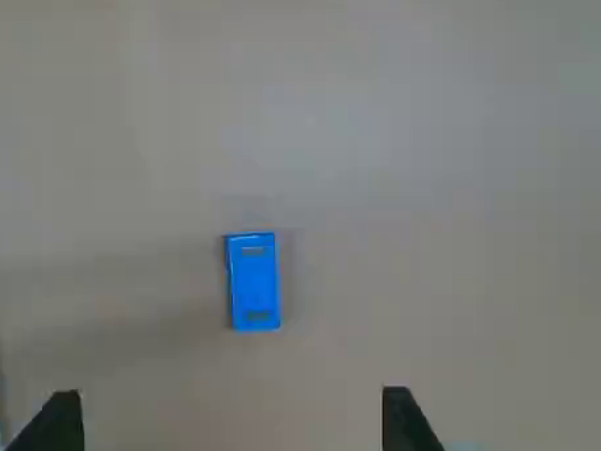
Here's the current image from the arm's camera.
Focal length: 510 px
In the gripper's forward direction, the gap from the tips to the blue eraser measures 40 centimetres.
